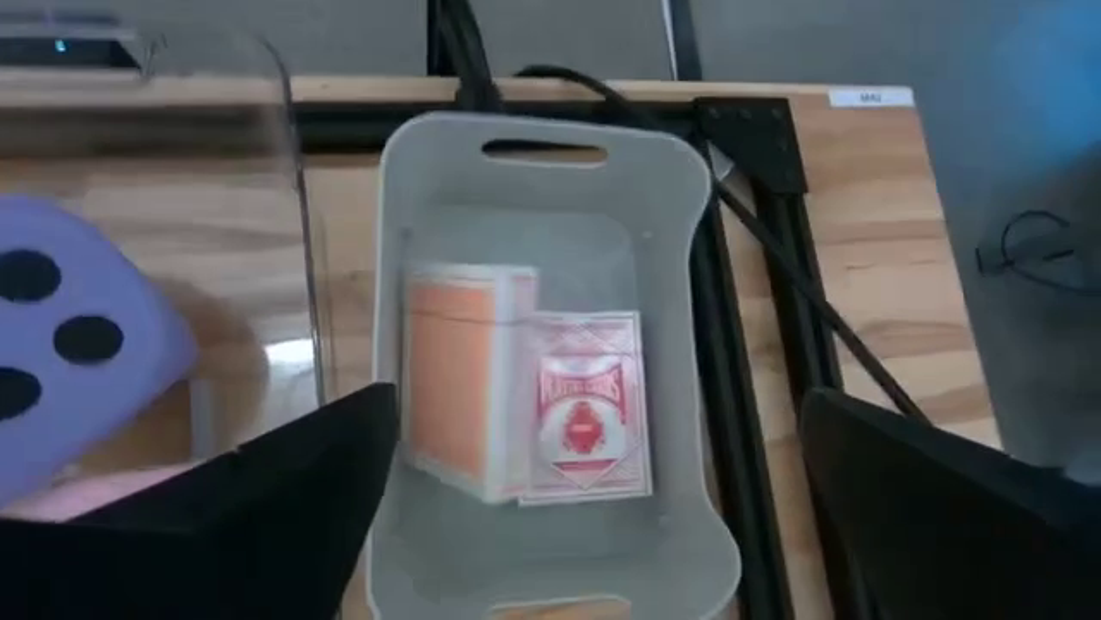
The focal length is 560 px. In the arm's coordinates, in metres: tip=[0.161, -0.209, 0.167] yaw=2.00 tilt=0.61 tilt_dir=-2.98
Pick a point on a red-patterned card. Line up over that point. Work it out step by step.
Red-patterned card: at (590, 446)
Spot straight below the gripper: (522, 427)
Error right in the image ≈ 0.035 m
Error up in the image ≈ -0.007 m
Image right, in the arm's axes = (cos(yaw), sin(yaw)) = (cos(2.00), sin(2.00)) = (-0.416, 0.909)
Image up, in the arm's axes = (-sin(yaw), cos(yaw)) = (-0.909, -0.416)
Move = error right × image right + error up × image up = 0.035 × (-0.416, 0.909) + (-0.007) × (-0.909, -0.416) = (-0.008, 0.035) m
New position = tip + move = (0.161, -0.209) + (-0.008, 0.035) = (0.153, -0.174) m
Length of the move = √((-0.008)² + 0.035²) = 0.036 m
Already lined up (within 0.02 m)? 0.036 ≥ 0.02, so no
